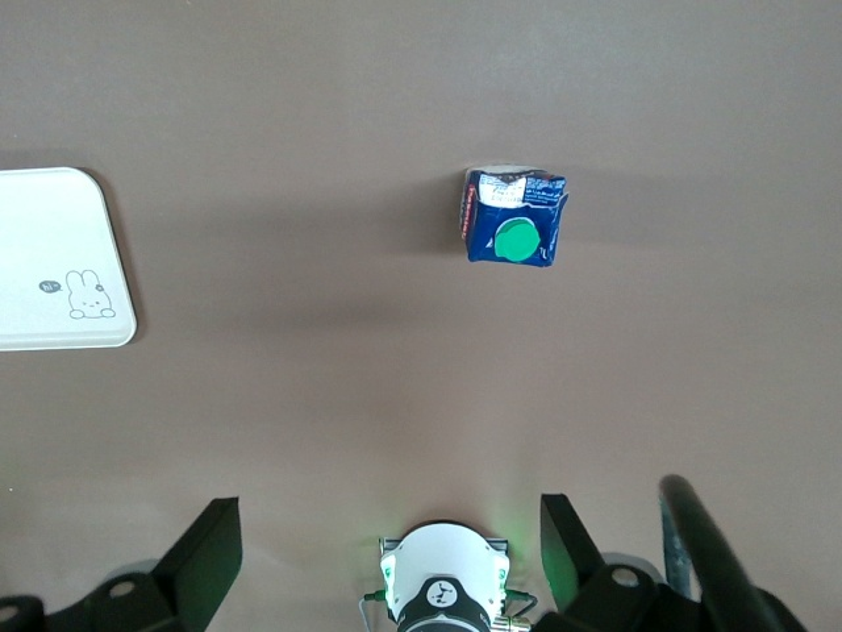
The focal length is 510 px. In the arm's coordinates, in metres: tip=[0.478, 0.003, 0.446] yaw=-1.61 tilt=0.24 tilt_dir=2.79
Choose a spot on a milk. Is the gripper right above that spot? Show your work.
Milk: pixel (515, 217)
Going straight down, the gripper lands at: (440, 236)
Error right in the picture ≈ 0.062 m
Error up in the picture ≈ 0.052 m
Picture right, in the arm's axes = (cos(yaw), sin(yaw)) = (cos(-1.61), sin(-1.61)) = (-0.039, -0.999)
Picture up, in the arm's axes = (-sin(yaw), cos(yaw)) = (0.999, -0.039)
Move = error right × picture right + error up × picture up = 0.062 × (-0.039, -0.999) + 0.052 × (0.999, -0.039) = (0.050, -0.064) m
Goal = tip + move = (0.478, 0.003) + (0.050, -0.064) = (0.528, -0.061) m
Length of the move = √(0.050² + (-0.064)²) = 0.081 m
Lined up (within 0.02 m)? 0.081 ≥ 0.02, so no
